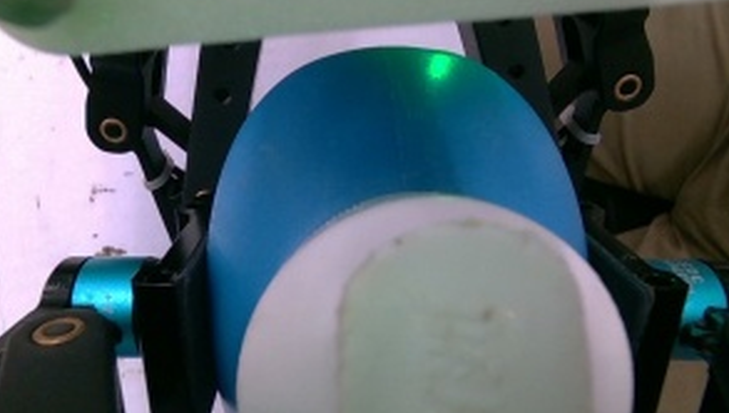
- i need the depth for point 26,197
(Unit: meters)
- 0.276 meters
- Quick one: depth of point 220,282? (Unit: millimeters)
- 88 millimeters
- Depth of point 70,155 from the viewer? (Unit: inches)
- 10.9 inches
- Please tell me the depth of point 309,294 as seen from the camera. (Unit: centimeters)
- 6.2 centimeters
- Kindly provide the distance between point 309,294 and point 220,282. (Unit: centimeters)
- 3.1 centimeters
